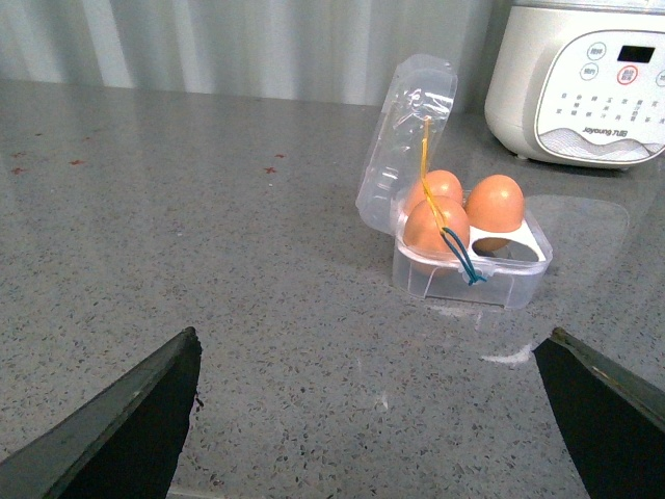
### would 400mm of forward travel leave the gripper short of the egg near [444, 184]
nope

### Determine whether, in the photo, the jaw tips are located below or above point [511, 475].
above

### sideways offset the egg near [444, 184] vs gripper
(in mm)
right 71mm

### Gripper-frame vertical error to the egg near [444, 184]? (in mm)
down 33mm

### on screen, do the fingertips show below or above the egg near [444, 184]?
below

